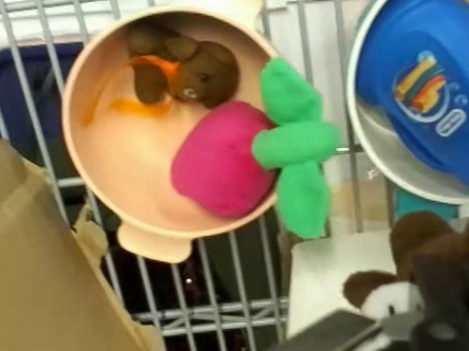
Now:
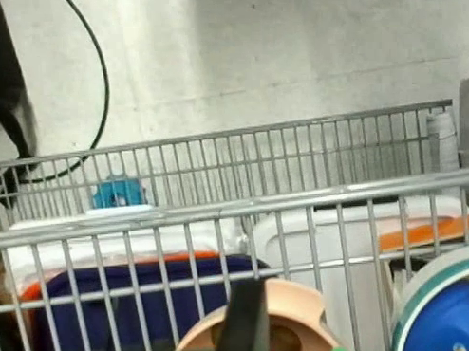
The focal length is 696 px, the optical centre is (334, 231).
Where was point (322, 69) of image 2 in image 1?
out of view
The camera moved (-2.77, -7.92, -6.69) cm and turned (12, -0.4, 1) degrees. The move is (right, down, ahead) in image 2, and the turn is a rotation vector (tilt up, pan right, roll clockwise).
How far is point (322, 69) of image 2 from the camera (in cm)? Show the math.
Same point in image 1: out of view, so can't triangulate
Depth ≈ 113.0 cm
